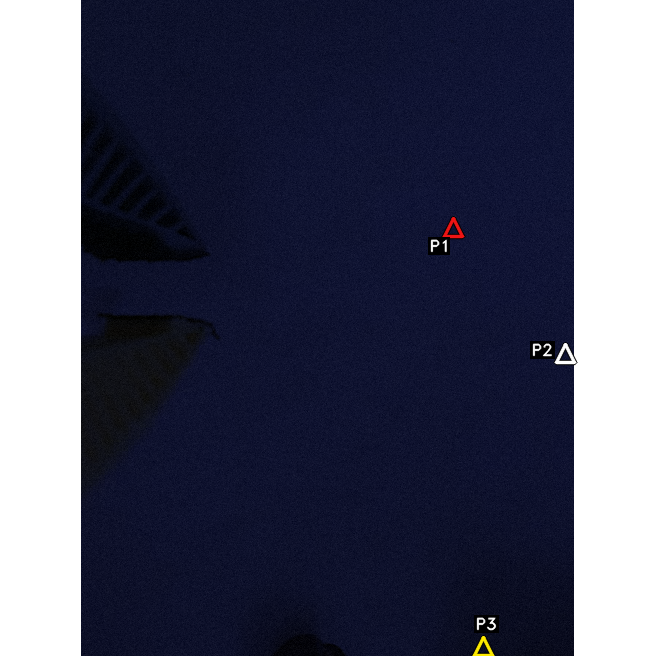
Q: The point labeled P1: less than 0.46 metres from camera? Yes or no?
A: Yes.
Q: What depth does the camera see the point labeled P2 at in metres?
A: 0.206
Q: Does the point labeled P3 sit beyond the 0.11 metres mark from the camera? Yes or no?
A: Yes.
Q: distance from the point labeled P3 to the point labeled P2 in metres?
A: 0.087
